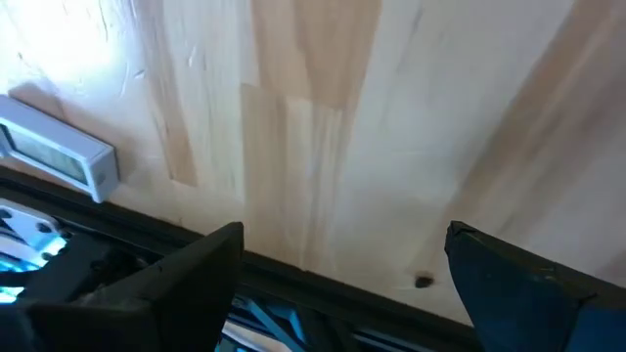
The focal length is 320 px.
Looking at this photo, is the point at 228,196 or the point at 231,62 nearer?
the point at 231,62

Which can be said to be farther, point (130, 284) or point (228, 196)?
point (228, 196)

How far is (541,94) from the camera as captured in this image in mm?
89

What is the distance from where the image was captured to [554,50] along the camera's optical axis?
82 mm

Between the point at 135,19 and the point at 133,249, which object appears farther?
the point at 133,249

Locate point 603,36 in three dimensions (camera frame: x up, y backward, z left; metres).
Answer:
(0.035, -0.077, -0.070)

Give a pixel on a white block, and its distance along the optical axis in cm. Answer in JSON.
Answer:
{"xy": [59, 157], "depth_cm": 16.5}

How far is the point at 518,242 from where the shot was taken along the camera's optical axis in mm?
129

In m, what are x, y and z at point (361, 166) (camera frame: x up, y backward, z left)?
(0.005, -0.126, -0.018)

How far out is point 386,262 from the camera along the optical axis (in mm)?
165

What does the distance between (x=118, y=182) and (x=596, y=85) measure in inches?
8.52

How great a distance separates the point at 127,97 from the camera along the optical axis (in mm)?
138

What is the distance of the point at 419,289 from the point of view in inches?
6.80

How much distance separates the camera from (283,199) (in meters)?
0.155

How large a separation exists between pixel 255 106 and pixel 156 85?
4.4cm

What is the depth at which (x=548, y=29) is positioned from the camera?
79 millimetres

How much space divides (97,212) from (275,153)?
14.6cm

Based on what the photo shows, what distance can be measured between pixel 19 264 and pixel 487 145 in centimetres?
40.4
